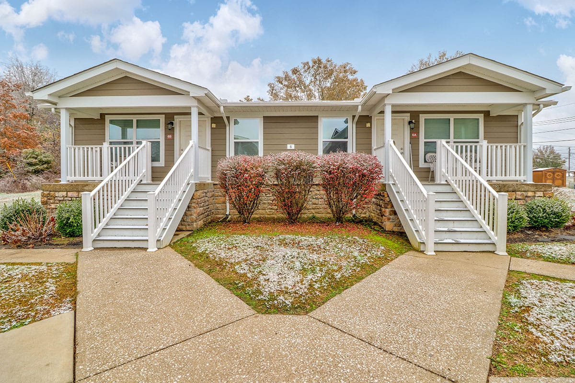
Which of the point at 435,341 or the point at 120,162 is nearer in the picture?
the point at 435,341

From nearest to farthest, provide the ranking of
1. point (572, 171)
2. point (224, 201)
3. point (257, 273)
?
point (257, 273) → point (224, 201) → point (572, 171)

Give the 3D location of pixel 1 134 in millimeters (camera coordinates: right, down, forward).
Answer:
(-15226, -3025, 14320)

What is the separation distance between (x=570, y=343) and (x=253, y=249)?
358 centimetres

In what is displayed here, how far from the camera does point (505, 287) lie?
3.15m

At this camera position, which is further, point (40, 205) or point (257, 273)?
point (40, 205)

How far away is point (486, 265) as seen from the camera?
12.8 ft

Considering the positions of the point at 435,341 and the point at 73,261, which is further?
the point at 73,261

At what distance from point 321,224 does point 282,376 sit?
4.84m

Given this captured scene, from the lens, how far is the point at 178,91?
265 inches

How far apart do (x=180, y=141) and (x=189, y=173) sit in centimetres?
262

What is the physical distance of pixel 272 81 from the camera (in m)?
20.3

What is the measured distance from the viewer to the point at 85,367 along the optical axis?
6.02ft

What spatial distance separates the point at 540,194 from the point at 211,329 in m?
8.25

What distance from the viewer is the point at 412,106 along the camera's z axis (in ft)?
24.0

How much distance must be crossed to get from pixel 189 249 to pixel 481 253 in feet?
16.2

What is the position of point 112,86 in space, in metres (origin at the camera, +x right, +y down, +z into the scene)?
(-4.52, -2.71, 6.95)

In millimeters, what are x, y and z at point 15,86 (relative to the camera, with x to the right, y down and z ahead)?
(-15229, -5890, 15055)

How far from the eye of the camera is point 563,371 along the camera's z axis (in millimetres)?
1810

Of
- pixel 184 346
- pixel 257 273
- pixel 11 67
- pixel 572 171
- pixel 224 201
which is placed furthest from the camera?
pixel 572 171

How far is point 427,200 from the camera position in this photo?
180 inches

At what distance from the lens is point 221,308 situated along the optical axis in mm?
2654

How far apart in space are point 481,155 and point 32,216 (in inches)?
419
